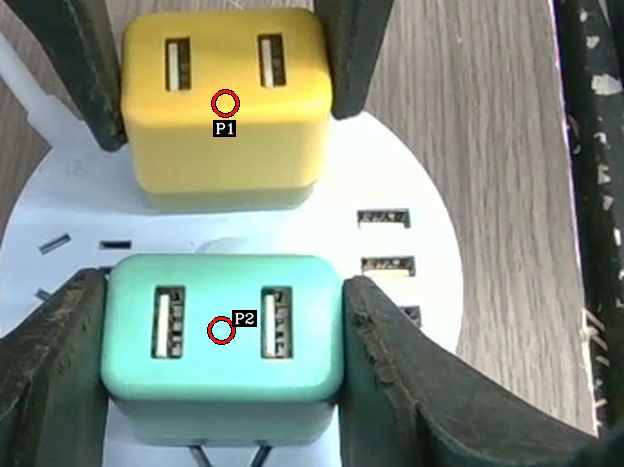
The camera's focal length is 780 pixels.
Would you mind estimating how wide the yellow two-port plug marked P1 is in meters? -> about 0.039 meters
